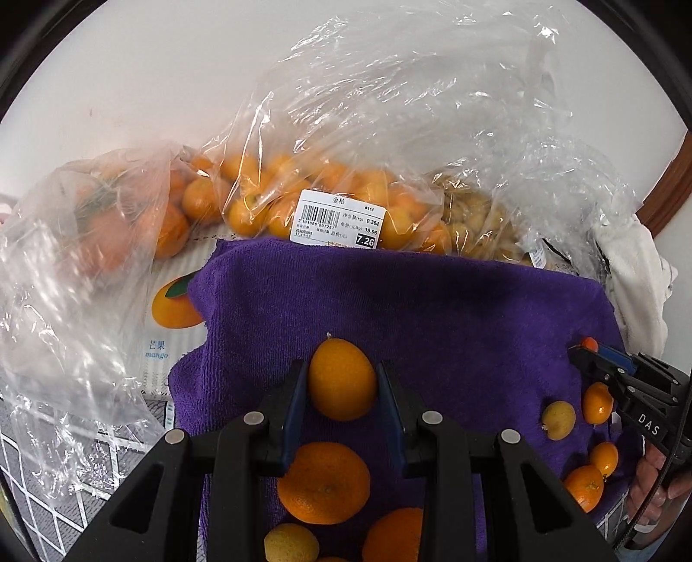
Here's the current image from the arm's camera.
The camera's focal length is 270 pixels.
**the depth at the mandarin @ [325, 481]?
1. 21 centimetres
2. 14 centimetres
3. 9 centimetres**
3. 9 centimetres

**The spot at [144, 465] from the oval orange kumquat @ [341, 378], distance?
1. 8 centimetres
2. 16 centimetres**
1. 8 centimetres

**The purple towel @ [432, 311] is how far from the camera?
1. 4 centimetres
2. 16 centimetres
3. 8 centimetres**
2. 16 centimetres

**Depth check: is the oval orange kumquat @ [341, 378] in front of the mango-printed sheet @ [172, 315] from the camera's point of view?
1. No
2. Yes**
2. Yes

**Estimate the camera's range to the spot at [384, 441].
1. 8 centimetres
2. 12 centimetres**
2. 12 centimetres

